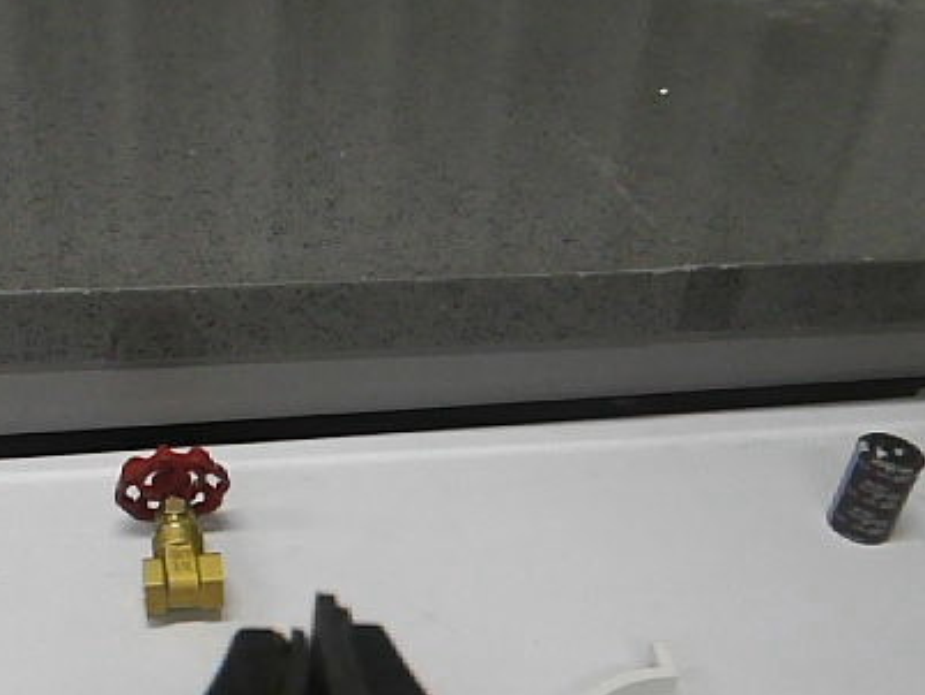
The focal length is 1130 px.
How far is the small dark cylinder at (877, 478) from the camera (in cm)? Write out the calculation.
True size ≈ 5.2 cm
Opposite edges: (849, 539), (898, 437)
Size in the image = √((898 − 849)² + (539 − 437)²) = 113 px
Depth = focal length × true size ÷ size in the image = 1130 × 5.2 ÷ 113 = 52.0 cm
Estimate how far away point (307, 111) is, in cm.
69.8
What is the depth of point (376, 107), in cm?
70.6
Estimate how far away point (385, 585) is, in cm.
50.1
